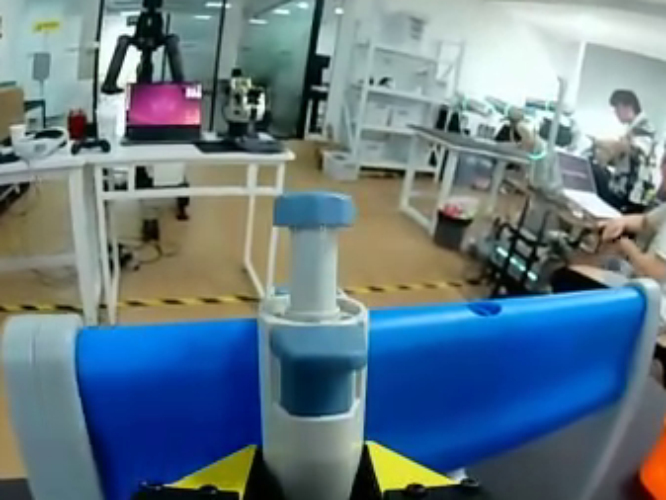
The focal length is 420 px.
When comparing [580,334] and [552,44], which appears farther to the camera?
[552,44]

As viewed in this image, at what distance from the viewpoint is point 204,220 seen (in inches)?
110.01

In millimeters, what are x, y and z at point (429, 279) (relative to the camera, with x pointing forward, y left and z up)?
(2513, -592, -175)

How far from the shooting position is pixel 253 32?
5.01m

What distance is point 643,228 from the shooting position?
1.46 metres

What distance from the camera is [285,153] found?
1.63 metres

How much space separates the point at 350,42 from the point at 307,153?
144.8 centimetres

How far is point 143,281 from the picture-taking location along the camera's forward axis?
199.2cm

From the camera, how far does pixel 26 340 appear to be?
3.28 inches

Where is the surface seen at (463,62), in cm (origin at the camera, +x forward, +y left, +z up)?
(465.8, -162.1, 234.1)

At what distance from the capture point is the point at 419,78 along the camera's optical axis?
4.50 m

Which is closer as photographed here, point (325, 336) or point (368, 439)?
point (325, 336)

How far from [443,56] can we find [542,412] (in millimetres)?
5169

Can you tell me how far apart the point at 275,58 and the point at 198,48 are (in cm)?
105.1

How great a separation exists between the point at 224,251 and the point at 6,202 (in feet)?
6.76

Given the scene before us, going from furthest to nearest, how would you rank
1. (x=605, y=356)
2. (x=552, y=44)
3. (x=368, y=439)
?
(x=552, y=44) → (x=605, y=356) → (x=368, y=439)

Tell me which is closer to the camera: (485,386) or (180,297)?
(485,386)

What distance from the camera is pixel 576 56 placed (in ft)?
16.88

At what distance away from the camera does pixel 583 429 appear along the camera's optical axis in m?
0.44

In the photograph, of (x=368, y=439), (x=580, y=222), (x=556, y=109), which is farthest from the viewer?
(x=556, y=109)

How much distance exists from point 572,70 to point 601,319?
22.180 ft

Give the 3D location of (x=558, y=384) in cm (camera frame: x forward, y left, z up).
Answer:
(16.5, -10.4, -5.9)

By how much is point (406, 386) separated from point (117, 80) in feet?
9.73
